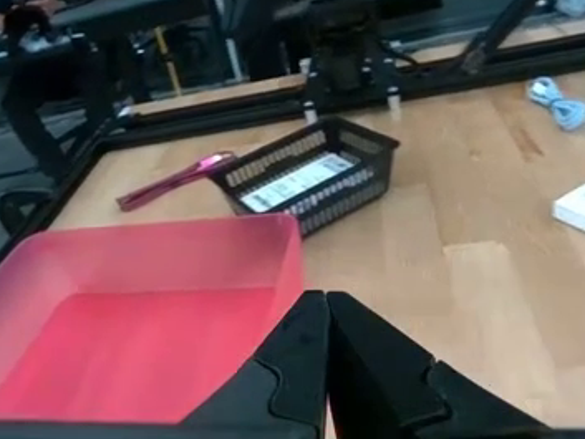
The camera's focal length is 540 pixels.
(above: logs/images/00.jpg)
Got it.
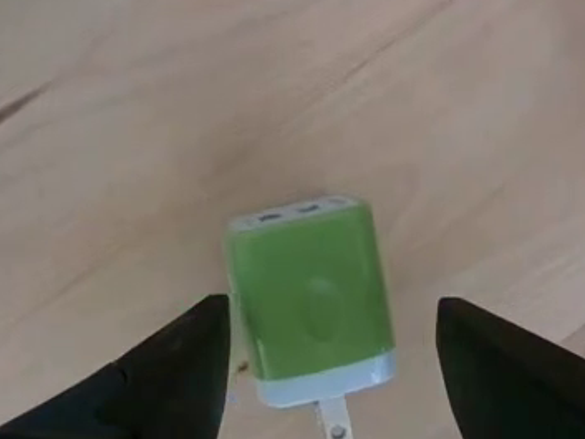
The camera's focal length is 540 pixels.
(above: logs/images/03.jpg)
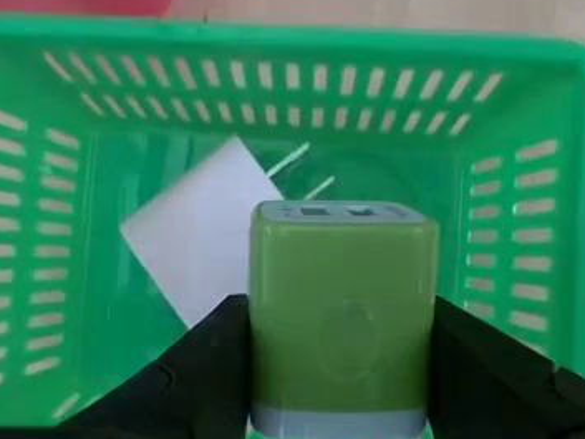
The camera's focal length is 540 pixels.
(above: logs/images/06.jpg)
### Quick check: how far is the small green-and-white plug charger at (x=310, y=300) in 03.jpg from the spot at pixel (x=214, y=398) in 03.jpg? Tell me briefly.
I get 3.0 centimeters.

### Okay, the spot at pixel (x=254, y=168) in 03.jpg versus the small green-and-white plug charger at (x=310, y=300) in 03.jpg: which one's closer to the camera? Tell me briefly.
It's the small green-and-white plug charger at (x=310, y=300) in 03.jpg.

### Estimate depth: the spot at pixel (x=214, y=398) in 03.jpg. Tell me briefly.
Approximately 9.1 centimeters.

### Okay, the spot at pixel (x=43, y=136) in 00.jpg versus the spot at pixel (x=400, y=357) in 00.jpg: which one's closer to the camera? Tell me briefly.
the spot at pixel (x=400, y=357) in 00.jpg

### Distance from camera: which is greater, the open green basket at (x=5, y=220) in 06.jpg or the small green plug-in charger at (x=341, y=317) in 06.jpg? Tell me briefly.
My answer is the open green basket.

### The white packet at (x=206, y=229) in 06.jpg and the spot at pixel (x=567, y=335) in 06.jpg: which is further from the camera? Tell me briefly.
The white packet at (x=206, y=229) in 06.jpg is the farther one.

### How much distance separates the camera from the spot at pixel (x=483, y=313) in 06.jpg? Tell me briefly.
It's about 15.8 centimeters away.

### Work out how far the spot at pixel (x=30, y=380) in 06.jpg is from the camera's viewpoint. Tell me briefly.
Maybe 15.2 centimeters.

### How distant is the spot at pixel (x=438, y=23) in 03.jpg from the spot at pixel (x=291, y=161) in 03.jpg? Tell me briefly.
approx 5.2 centimeters

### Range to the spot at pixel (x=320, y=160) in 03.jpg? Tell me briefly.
That's 14.0 centimeters.

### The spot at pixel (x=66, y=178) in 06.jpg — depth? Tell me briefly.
Roughly 16.6 centimeters.

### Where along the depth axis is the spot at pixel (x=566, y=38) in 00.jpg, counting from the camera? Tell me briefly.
The depth is 70.4 centimeters.

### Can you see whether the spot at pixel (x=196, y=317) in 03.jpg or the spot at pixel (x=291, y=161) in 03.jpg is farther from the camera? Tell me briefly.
That's the spot at pixel (x=291, y=161) in 03.jpg.

